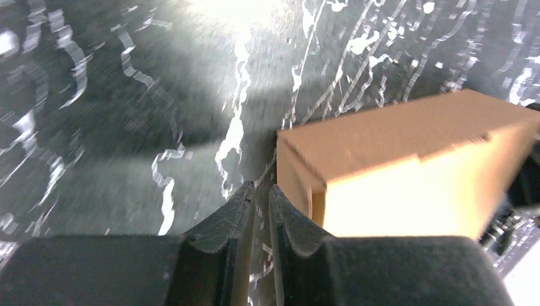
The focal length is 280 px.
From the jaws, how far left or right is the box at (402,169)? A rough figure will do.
8 cm to the right
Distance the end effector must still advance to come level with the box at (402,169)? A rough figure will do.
1 cm
